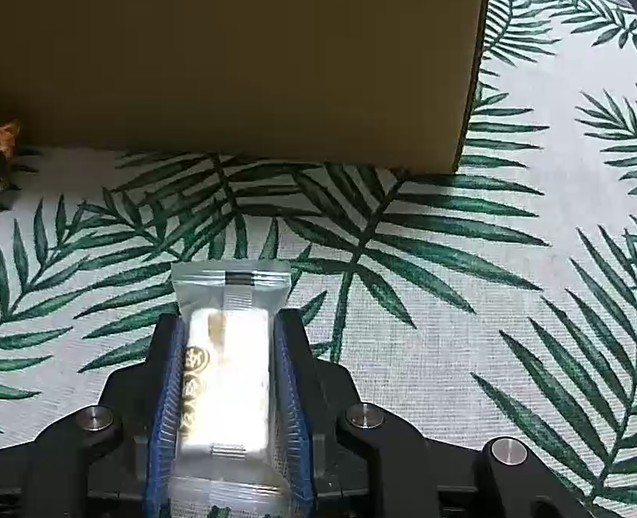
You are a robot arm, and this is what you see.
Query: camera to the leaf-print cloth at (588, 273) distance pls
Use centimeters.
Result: approx. 14.0 cm
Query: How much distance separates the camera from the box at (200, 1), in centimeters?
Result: approx. 11.9 cm
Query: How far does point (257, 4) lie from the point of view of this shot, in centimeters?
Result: approx. 11.9 cm
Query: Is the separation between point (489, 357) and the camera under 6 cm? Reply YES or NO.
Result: NO
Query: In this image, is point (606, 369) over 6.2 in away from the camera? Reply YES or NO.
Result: NO
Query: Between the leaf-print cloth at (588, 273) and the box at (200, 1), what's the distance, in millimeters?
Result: approx. 147 mm
